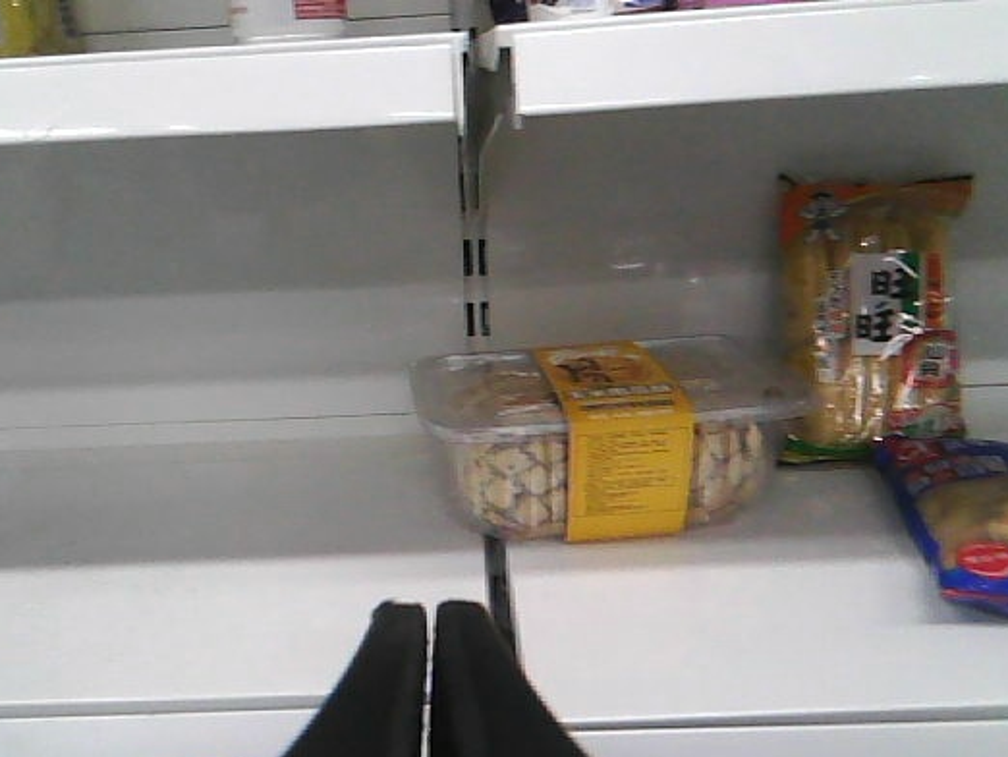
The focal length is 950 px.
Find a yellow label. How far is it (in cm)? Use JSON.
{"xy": [628, 410], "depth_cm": 55.4}
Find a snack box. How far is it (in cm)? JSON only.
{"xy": [495, 414], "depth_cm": 57.5}
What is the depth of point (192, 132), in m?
0.360
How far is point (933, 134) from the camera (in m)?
0.680
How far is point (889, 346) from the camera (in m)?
0.656
